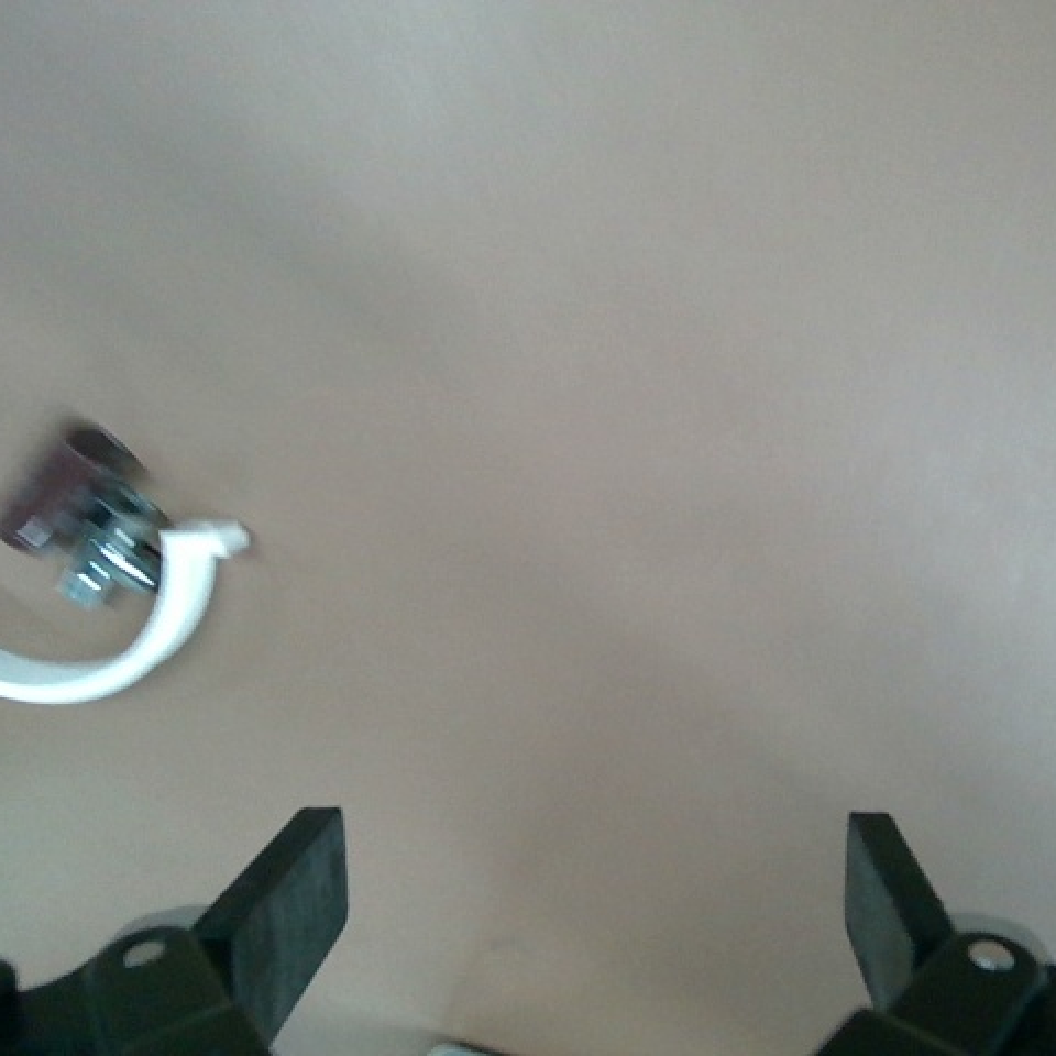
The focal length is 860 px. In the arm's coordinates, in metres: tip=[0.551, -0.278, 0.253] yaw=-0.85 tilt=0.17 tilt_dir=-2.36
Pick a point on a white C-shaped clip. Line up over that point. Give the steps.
White C-shaped clip: pixel (194, 544)
Spot straight below the gripper: (621, 531)
Gap right in the picture ≈ -0.197 m
Gap up in the picture ≈ 0.004 m
Picture right, in the arm's axes = (cos(yaw), sin(yaw)) = (cos(-0.85), sin(-0.85)) = (0.660, -0.751)
Picture up, in the arm's axes = (-sin(yaw), cos(yaw)) = (0.751, 0.660)
Move = gap right × picture right + gap up × picture up = -0.197 × (0.660, -0.751) + 0.004 × (0.751, 0.660) = (-0.127, 0.151) m
New position = tip + move = (0.551, -0.278) + (-0.127, 0.151) = (0.424, -0.127) m
Distance to move = √((-0.127)² + 0.151²) = 0.197 m
Lined up before the move (within 0.02 m)? 0.197 ≥ 0.02, so no
